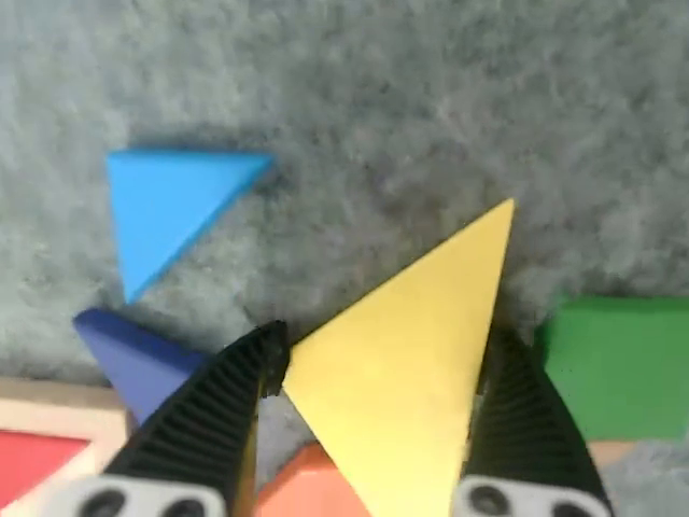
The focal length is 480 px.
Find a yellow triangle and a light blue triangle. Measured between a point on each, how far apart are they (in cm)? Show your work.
Yellow triangle: pixel (381, 381), depth ≈ 11.3 cm
Light blue triangle: pixel (168, 194), depth ≈ 10.1 cm
Offset across the image ≈ 6.1 cm
Depth offset = 11.3 − 10.1 = 1.2 cm
Straight-line distance = √(offset across the image² + depth offset²) = √(6.1² + 1.2²) = 6.2 cm
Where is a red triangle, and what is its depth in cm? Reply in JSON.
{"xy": [32, 457], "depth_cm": 12.9}
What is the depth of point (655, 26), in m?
0.092
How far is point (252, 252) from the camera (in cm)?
11.5
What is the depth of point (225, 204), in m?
0.101
